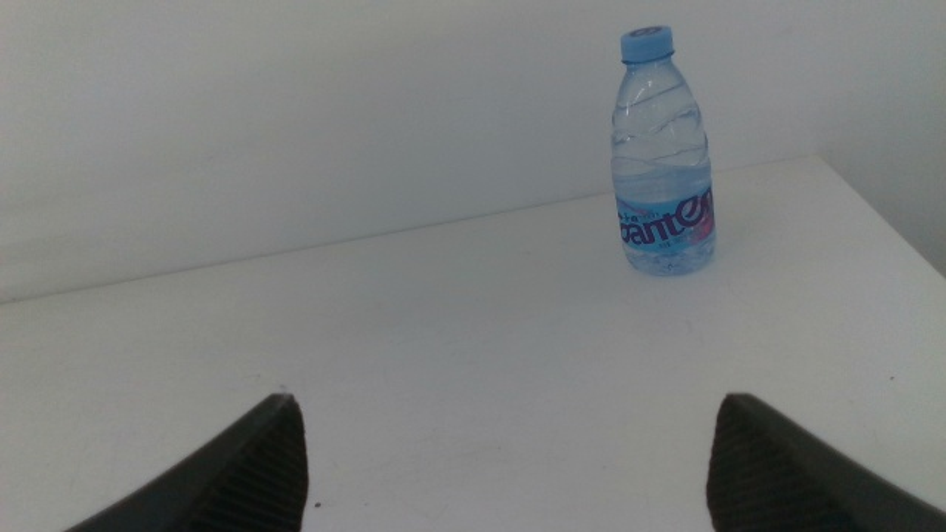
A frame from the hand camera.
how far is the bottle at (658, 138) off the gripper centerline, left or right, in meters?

Probably 0.112 m right.

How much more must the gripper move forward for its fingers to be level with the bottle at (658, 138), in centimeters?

33.3 cm from the fingertips.

